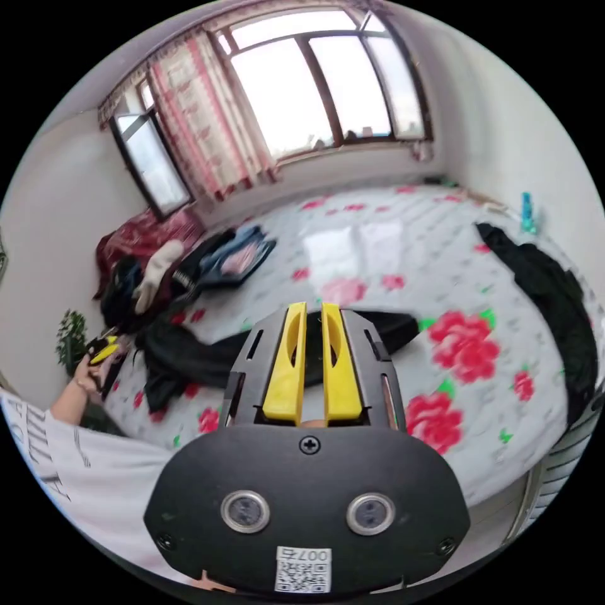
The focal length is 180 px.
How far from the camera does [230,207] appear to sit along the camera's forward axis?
5.342 feet

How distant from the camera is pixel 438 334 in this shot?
0.353 metres

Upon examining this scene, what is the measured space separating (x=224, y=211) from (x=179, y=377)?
181.9 centimetres

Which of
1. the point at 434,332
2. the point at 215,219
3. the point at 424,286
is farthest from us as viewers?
the point at 215,219

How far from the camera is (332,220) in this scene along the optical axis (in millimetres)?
957

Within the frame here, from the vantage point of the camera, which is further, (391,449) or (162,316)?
(162,316)

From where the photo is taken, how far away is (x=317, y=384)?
0.370m

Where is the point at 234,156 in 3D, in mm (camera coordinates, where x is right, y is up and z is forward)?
(-635, 1428, 1243)

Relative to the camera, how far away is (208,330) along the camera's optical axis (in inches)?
24.18

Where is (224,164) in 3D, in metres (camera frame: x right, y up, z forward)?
(-0.741, 1.382, 1.290)

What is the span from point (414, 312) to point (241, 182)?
1842 millimetres

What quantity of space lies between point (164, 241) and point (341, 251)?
1.673 metres

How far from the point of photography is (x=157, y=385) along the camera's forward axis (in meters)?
0.424

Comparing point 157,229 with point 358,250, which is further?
point 157,229

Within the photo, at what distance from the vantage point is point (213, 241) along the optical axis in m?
0.663

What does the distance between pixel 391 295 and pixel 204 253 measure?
0.687m

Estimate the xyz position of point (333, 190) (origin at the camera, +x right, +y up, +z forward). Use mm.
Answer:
(311, 1141, 1482)

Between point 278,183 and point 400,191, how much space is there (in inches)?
43.93

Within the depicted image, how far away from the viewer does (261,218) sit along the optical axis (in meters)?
1.411

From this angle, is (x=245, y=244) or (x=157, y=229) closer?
(x=245, y=244)

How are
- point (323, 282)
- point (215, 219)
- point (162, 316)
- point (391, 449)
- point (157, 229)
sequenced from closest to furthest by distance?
point (391, 449) → point (323, 282) → point (162, 316) → point (157, 229) → point (215, 219)

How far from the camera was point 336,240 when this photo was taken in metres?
0.778

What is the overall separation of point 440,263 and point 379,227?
1.256 feet
